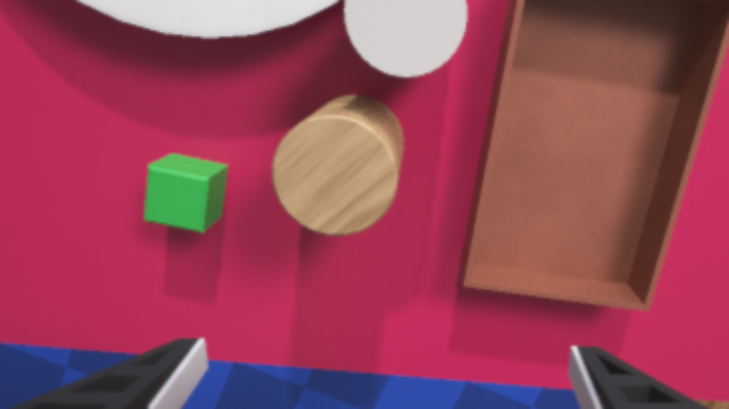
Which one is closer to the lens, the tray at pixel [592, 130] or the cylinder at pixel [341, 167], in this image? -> Closer: the cylinder
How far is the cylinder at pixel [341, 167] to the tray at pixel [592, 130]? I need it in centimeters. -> Roughly 12.1 cm in a straight line.
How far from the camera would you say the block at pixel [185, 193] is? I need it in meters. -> Roughly 0.237 m from the viewpoint.
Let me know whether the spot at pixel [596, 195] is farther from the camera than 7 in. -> yes
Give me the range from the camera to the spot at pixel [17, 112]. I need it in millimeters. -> Somewhere near 261 mm.
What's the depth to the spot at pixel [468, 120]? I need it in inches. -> I'd say 9.4 in.
